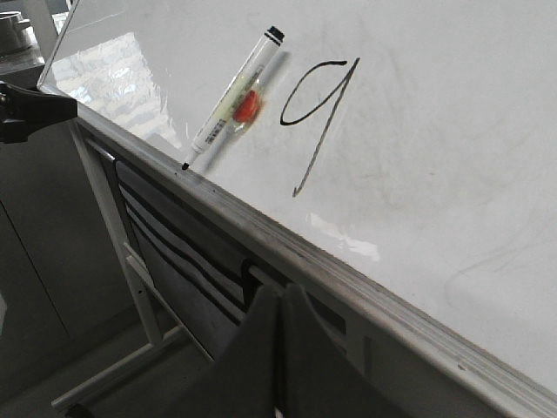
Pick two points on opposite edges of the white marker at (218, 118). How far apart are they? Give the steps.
Physical size ≈ 14.6 cm
Edge pixels: (184, 169), (278, 30)
Size in pixels = √((278 - 184)² + (169 - 30)²) = 168 px
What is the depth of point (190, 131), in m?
0.414
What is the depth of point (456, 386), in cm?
20.0
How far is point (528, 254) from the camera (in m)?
0.198
